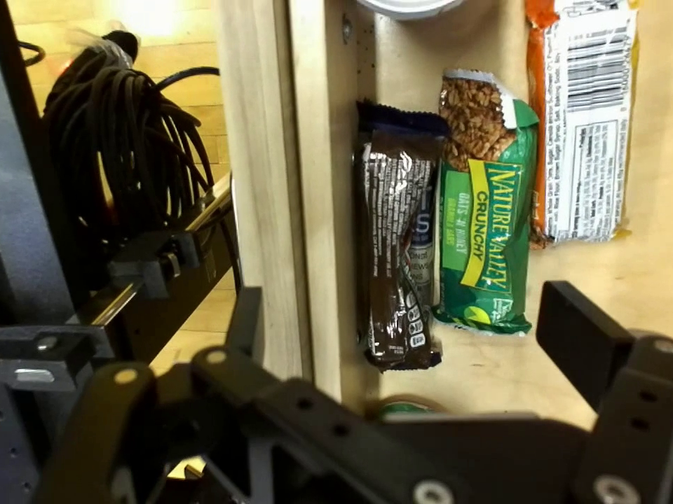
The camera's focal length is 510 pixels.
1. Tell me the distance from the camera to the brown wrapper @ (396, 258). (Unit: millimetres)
About 252 mm.
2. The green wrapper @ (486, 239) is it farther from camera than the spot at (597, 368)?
Yes.
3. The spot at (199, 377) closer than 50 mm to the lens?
No.
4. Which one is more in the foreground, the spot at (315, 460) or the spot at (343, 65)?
The spot at (315, 460).
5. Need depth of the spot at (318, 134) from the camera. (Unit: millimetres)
About 184 mm.
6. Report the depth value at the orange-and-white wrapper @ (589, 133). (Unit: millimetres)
About 231 mm.
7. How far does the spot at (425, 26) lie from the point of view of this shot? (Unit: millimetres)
About 248 mm.
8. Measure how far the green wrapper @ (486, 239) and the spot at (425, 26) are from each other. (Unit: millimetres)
About 107 mm.
